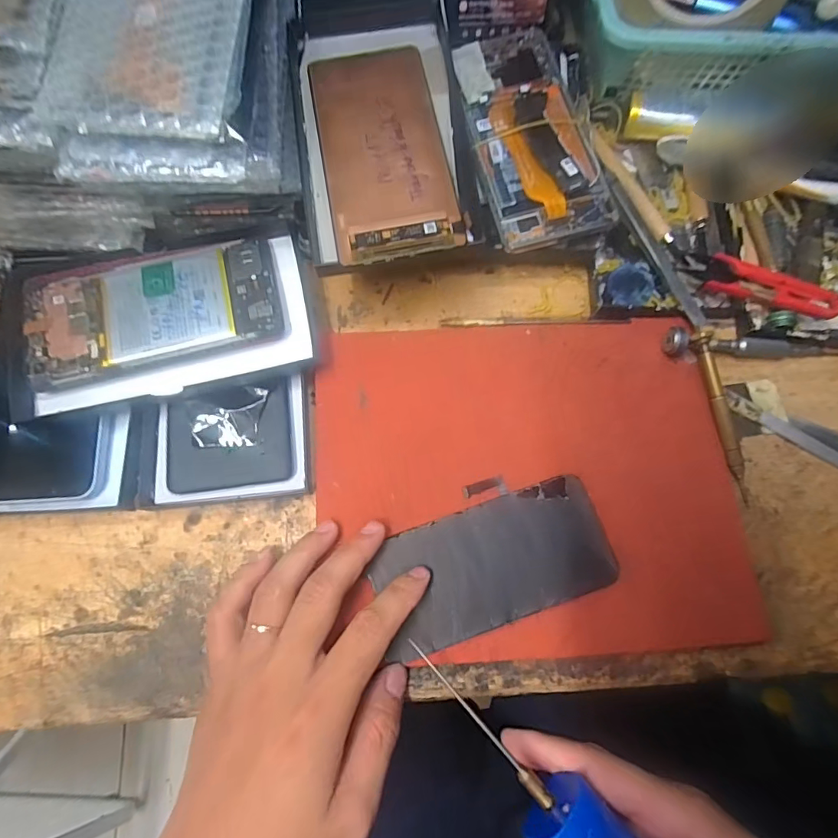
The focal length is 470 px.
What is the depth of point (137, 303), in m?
0.290
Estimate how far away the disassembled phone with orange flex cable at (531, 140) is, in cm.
31.0
